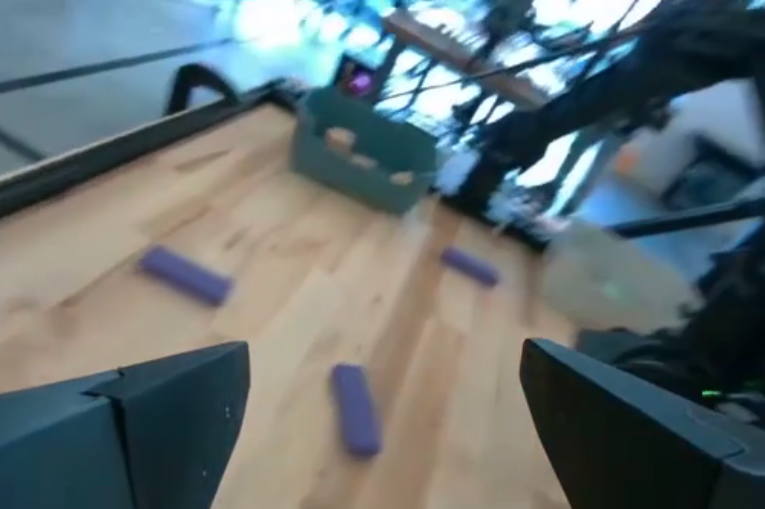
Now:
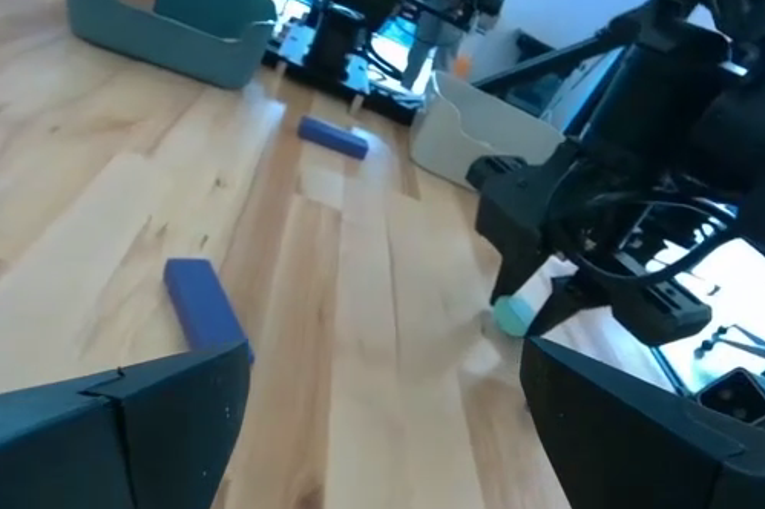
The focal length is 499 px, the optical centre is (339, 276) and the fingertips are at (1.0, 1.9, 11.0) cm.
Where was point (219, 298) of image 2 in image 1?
[365, 398]
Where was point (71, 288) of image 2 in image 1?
[275, 373]
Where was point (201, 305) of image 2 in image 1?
[352, 402]
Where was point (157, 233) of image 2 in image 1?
[329, 338]
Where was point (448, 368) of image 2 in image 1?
[525, 487]
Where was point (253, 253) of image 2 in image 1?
[392, 363]
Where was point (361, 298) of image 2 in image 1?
[467, 413]
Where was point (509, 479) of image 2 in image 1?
out of view
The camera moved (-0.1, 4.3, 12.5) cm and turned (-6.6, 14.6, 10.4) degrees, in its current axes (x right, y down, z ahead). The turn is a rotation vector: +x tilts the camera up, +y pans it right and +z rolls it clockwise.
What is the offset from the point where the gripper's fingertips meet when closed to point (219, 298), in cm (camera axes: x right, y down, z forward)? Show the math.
Same point in image 1: (365, 398)
Lens distortion: small
Corrected for the turn = (365, 398) rotated by (6.6, -14.6, -10.4) degrees = (254, 345)
Parallax in y = 345 − 298 = 47 px
Pixels from centre = 345 − 276 = 69 px
Depth = (focal length × move down − pixels from centre × move ahead) / parallax = (499 × 4.3 − 69 × 12.5) / 47 = (2145.7 − 862.5) / 47 = 1283.2 / 47 = 27.3 cm
Right of the camera = (x − centre x) × depth / focal length = (219 − 339) × 27.3 / 499 = -6.6 cm
Down from the camera = (y − centre y) × depth / focal length = (298 − 276) × 27.3 / 499 = 1.2 cm
Offset = (right, down, depth) − fingertips = (-6.6, 1.2, 27.3) − (1.0, 1.9, 11.0) = (-7.6, -0.7, 16.3) cm
Is that point where the fingertips would close? no
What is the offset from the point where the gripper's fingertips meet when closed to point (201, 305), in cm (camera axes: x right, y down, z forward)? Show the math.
Same point in image 1: (352, 402)
Lens distortion: small
Corrected for the turn = (352, 402) rotated by (6.6, -14.6, -10.4) degrees = (242, 351)
Parallax in y = 351 − 305 = 46 px
Pixels from centre = 351 − 276 = 75 px
Depth = (focal length × move down − pixels from centre × move ahead) / parallax = (499 × 4.3 − 75 × 12.5) / 46 = (2145.7 − 937.5) / 46 = 1208.2 / 46 = 26.3 cm
Right of the camera = (x − centre x) × depth / focal length = (201 − 339) × 26.3 / 499 = -7.3 cm
Down from the camera = (y − centre y) × depth / focal length = (305 − 276) × 26.3 / 499 = 1.5 cm
Offset = (right, down, depth) − fingertips = (-7.3, 1.5, 26.3) − (1.0, 1.9, 11.0) = (-8.3, -0.4, 15.3) cm
Is that point where the fingertips would close? no
